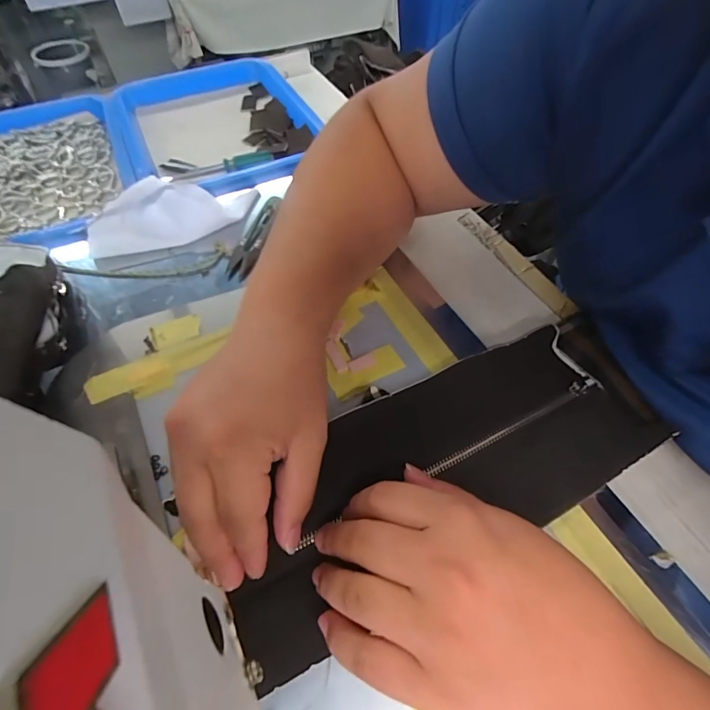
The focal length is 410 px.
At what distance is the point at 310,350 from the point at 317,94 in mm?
599

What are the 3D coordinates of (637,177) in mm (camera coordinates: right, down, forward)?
(153, -96, 222)

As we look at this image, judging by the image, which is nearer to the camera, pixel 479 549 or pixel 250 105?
pixel 479 549

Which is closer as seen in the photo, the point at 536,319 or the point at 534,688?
the point at 534,688

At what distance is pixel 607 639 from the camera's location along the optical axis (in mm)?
162

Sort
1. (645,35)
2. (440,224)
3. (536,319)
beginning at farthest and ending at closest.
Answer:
(440,224) > (536,319) > (645,35)

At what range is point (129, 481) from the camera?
258 millimetres

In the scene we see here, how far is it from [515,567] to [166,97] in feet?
2.261

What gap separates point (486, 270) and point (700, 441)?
0.216 metres

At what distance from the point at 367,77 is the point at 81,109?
510 millimetres

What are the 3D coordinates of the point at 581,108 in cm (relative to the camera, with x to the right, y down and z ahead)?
(12.2, -13.3, 22.1)

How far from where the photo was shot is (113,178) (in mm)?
481

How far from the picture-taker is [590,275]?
30.5 cm

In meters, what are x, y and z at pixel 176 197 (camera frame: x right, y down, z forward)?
(-0.173, -0.153, 0.397)

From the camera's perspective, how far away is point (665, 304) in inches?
10.20

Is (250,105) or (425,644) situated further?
(250,105)

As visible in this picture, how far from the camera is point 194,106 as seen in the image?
0.582 m

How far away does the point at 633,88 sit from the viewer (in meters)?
0.202

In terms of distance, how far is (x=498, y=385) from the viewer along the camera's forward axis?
0.304 m

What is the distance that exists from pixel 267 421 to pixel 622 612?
0.179m

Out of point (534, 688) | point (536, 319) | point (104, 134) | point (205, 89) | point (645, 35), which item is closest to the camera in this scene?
point (534, 688)

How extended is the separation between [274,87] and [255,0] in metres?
1.605

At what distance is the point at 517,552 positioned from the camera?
17.7cm
